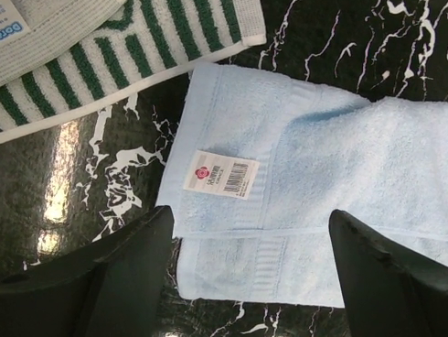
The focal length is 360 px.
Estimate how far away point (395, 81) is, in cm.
27.8
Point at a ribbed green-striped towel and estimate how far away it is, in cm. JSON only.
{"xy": [192, 9], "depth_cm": 22.0}
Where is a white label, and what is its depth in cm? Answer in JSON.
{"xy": [214, 174], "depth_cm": 24.5}
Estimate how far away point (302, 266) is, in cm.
29.7
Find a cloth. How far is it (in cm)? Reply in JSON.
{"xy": [446, 177], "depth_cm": 30.3}
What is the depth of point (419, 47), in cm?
27.6
